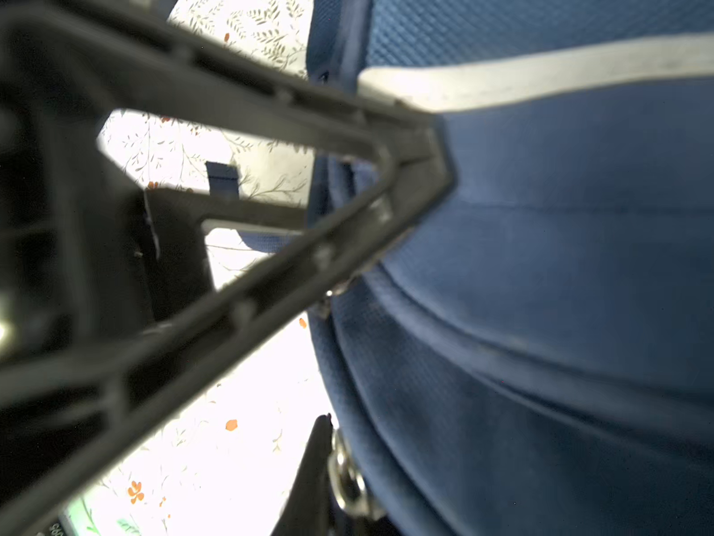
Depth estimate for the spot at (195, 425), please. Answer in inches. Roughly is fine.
9
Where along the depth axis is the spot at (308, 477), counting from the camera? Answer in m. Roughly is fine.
0.07
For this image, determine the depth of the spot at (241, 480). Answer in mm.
204
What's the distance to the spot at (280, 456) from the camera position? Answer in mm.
200
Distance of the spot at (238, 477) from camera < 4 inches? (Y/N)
N
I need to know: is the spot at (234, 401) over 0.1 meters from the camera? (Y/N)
Y
